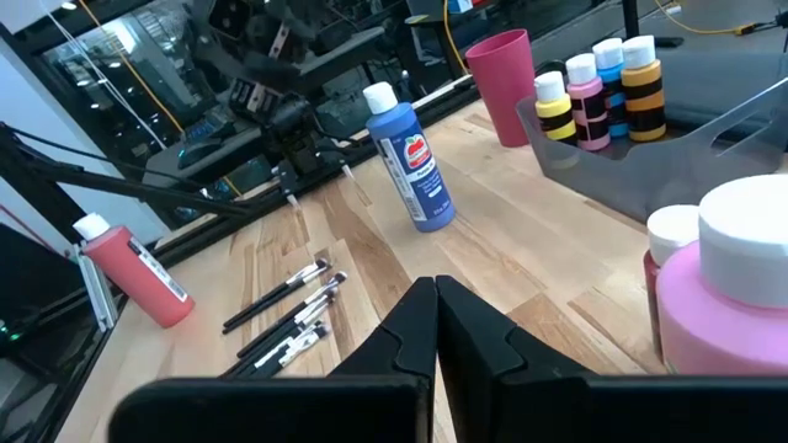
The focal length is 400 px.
How far is the grey tray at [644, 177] from the end effector fingertips? A rough figure will do. Answer: 27 cm.
How far should I advance the hand so its fingertips are level with the yellow paint bottle at [642, 74]? A rough figure will do. Answer: 31 cm.
To center the gripper on the yellow paint bottle at [642, 74], go left or right? Answer: Right.
In the wrist camera image, what side-to-side and up-down translation aligns the tool tip with the red cup? A rough figure will do. Answer: Right 10 cm and up 7 cm.
How far forward until the jaws are level with the red cup? A rough figure will do. Answer: 40 cm.
